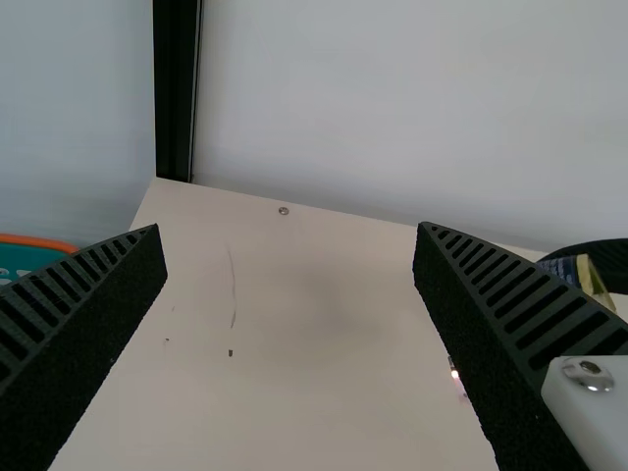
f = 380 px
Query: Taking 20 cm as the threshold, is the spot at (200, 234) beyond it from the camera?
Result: Yes.
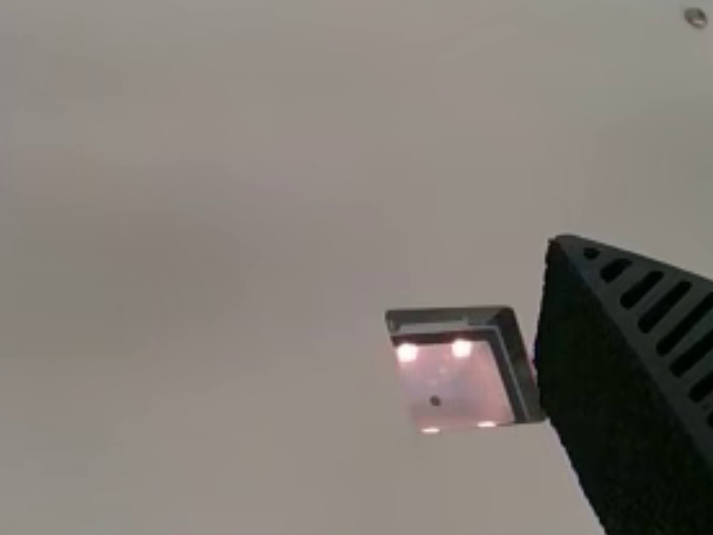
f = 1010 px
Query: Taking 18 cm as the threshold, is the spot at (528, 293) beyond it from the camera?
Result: Yes.
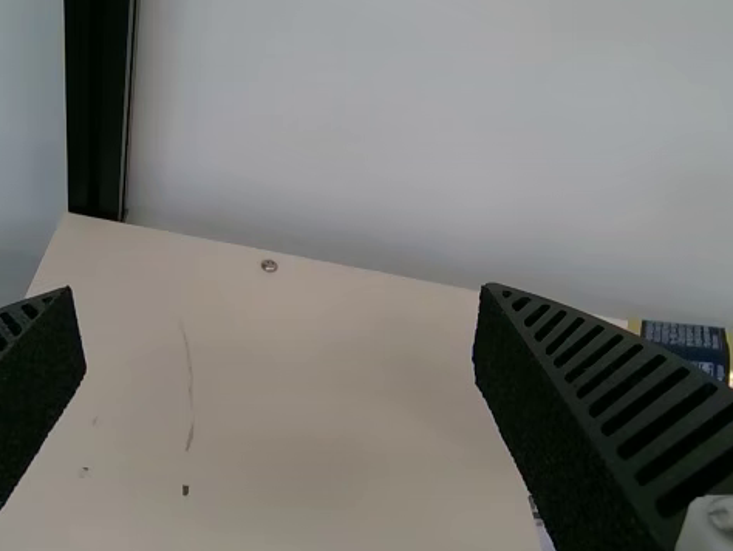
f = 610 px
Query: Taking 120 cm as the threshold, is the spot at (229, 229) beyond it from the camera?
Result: No.
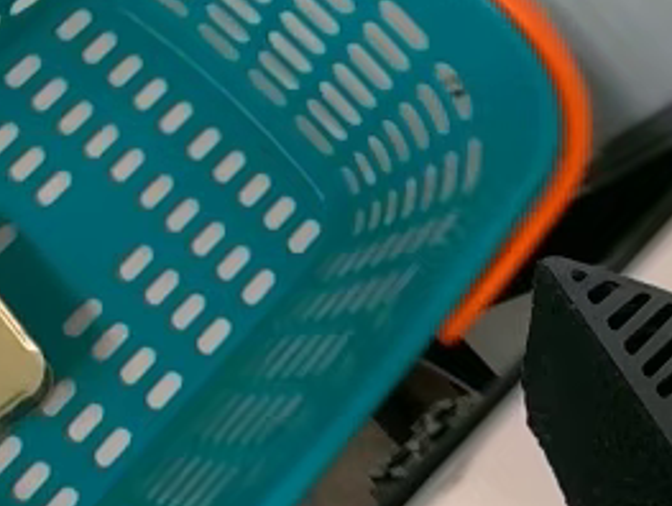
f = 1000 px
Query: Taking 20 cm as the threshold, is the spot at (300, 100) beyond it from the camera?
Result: Yes.
